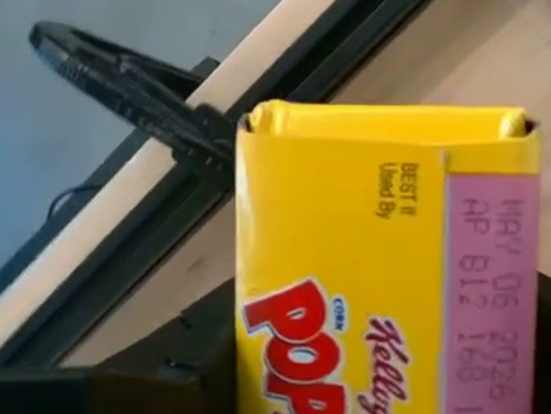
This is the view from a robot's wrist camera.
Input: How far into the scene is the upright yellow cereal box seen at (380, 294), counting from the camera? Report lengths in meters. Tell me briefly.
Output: It's 0.059 m away.
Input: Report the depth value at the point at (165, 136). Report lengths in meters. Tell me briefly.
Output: Approximately 0.171 m.
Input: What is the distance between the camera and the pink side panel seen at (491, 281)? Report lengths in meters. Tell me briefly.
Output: It's roughly 0.056 m from the lens.
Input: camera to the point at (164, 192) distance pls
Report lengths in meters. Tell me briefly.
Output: 0.202 m from the camera.
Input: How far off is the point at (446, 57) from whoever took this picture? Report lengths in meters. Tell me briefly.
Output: The camera is 0.177 m from the point at (446, 57).
